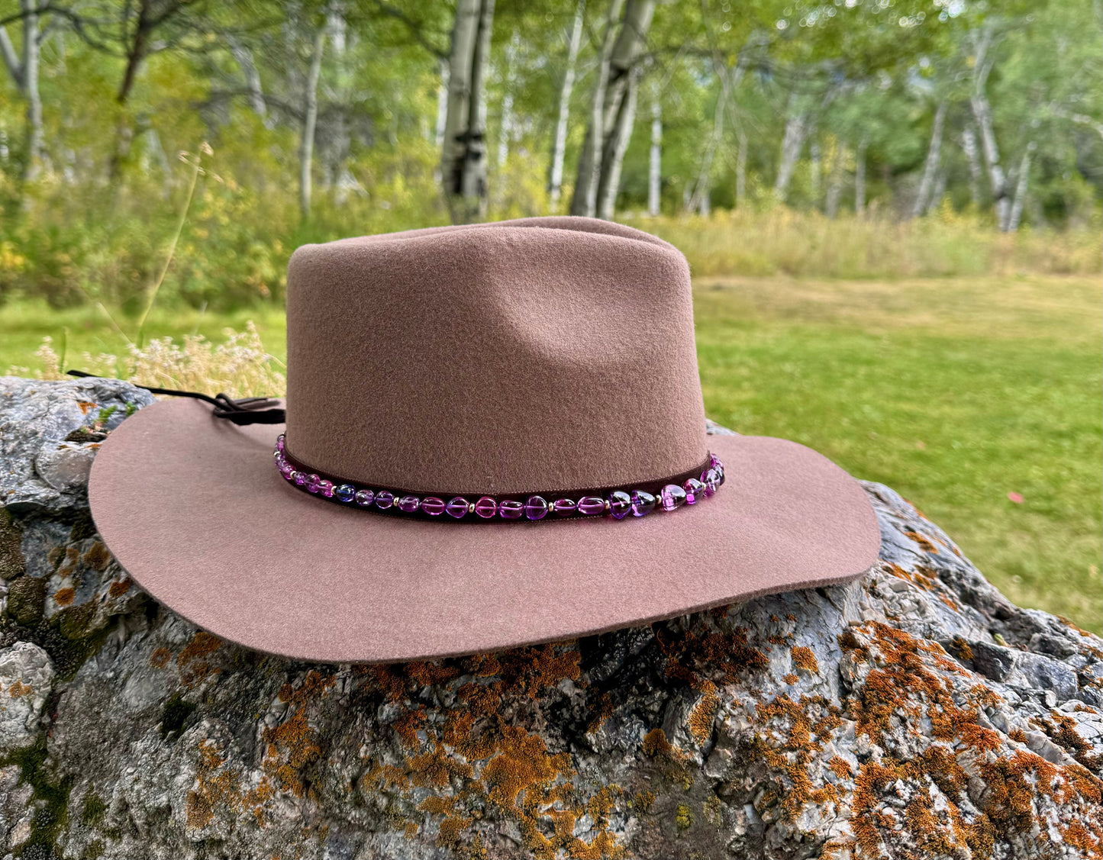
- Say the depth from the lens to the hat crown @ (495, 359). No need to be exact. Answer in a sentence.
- The hat crown @ (495, 359) sits 30 cm from the camera.
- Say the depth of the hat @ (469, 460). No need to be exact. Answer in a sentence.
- The hat @ (469, 460) sits 31 cm from the camera.
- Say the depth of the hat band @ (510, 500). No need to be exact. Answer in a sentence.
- The hat band @ (510, 500) sits 31 cm from the camera.
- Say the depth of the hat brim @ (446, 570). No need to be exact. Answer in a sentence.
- The hat brim @ (446, 570) sits 28 cm from the camera.
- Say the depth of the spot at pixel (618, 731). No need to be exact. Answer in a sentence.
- The spot at pixel (618, 731) sits 30 cm from the camera.
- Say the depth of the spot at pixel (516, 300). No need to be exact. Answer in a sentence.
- The spot at pixel (516, 300) sits 31 cm from the camera.
